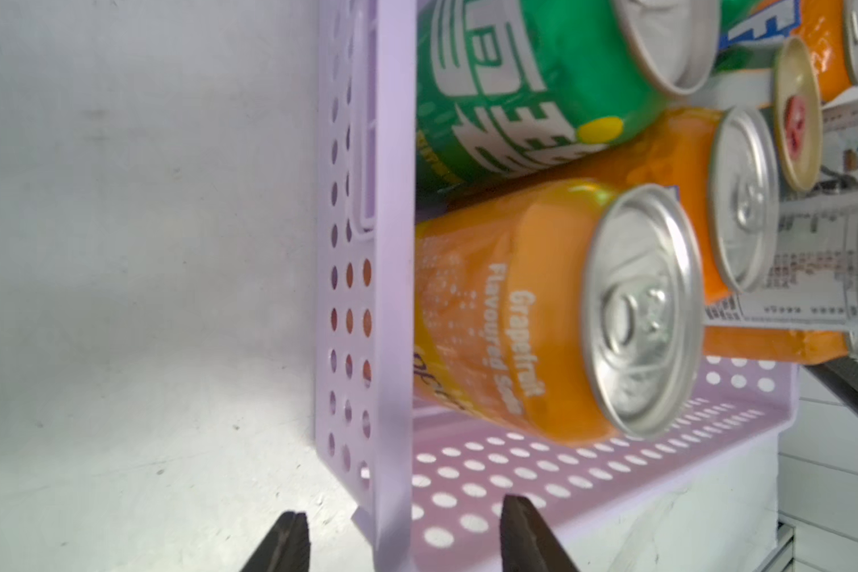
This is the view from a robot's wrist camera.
Relative to the jaws, the side-to-side position of the orange can at pixel (559,273) is four centimetres to the right.
Relative to the jaws, the side-to-side position of the green can at pixel (559,53) is four centimetres to the right.
In the pointing direction, the distance still to close between the jaws and the green can at pixel (559,53) is five centimetres.
